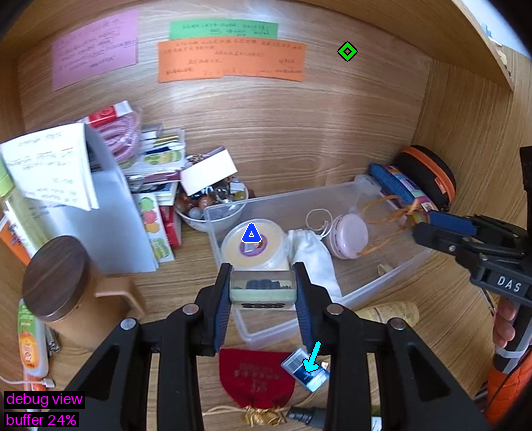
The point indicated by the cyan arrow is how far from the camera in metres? about 0.165 metres
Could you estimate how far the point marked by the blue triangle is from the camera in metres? about 0.220 metres
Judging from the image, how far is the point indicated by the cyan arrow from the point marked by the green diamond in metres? about 0.434 metres
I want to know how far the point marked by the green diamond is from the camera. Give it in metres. about 0.250 metres
